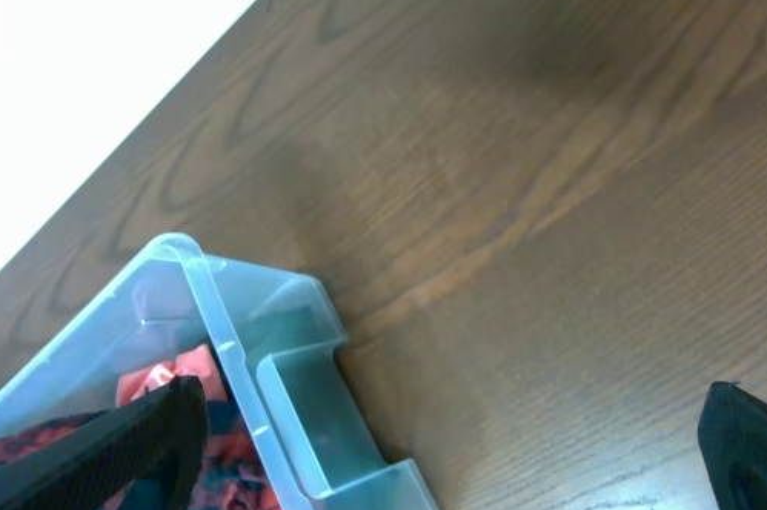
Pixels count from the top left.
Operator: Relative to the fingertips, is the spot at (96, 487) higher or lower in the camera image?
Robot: Lower.
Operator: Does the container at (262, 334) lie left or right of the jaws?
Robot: Left.
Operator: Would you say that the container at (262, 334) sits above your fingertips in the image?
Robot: Yes.
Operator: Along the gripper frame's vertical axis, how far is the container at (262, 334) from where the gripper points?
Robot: 116 millimeters down.
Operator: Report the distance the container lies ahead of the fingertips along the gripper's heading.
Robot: 189 millimeters.
